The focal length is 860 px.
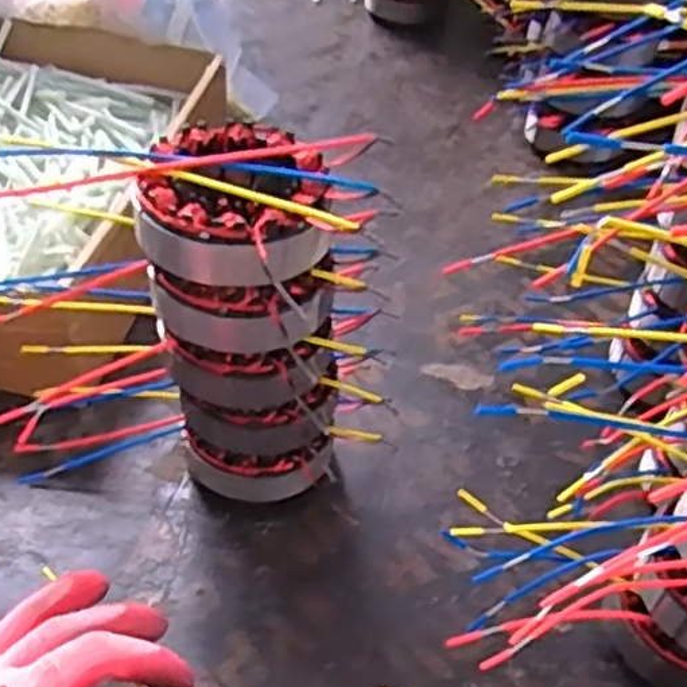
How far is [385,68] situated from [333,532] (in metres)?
0.557

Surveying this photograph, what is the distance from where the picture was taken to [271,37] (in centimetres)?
90.4

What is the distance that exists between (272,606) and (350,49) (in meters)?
0.634

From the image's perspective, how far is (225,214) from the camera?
13.99 inches

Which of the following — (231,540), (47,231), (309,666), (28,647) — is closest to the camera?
(28,647)

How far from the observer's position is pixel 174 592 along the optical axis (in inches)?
17.25

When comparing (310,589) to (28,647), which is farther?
(310,589)

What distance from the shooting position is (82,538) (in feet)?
1.512

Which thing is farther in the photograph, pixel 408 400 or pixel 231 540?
pixel 408 400

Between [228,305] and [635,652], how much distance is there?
260 millimetres

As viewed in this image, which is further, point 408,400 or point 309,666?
point 408,400

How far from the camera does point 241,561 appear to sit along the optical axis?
1.497 feet

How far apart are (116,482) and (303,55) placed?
53.5 centimetres

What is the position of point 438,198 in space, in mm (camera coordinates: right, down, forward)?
(76, -115, 730)

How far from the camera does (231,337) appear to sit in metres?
0.398

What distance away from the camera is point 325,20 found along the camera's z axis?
0.946 metres

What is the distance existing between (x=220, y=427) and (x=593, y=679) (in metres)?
0.226

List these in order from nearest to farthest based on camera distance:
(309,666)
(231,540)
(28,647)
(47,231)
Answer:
(28,647)
(309,666)
(231,540)
(47,231)

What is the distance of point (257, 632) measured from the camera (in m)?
0.425

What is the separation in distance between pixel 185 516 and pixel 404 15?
650mm

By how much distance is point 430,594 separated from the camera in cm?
44.6

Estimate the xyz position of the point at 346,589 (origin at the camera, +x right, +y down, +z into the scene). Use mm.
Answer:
(2, 131, 446)

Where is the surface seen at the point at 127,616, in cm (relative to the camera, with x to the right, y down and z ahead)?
(-9.6, 12.1, 36.4)
